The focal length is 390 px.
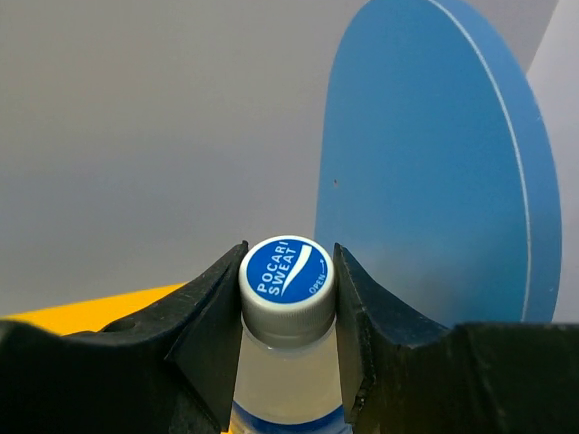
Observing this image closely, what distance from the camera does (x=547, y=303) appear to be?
11.4 centimetres

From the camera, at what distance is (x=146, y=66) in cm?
37.3

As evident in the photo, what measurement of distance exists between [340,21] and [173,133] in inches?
8.24

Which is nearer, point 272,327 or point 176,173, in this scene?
point 272,327

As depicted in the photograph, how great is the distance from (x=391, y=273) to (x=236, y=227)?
1.223 ft

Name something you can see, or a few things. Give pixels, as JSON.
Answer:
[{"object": "clear Pocari Sweat bottle", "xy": [286, 273]}]

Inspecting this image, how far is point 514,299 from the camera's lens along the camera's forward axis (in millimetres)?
116

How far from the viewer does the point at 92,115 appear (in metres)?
0.394

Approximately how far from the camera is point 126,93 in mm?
386

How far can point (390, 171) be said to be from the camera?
0.606 feet

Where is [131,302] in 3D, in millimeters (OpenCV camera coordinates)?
(-138, 75, 352)

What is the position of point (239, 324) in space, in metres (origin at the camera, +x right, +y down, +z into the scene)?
(-0.015, 0.033, 0.123)

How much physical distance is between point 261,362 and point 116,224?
1.381 feet

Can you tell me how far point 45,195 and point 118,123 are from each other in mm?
126

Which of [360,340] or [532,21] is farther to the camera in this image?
[532,21]

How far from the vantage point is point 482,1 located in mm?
408

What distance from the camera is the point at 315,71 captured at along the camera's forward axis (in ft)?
1.366

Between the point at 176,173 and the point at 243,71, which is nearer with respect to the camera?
the point at 243,71
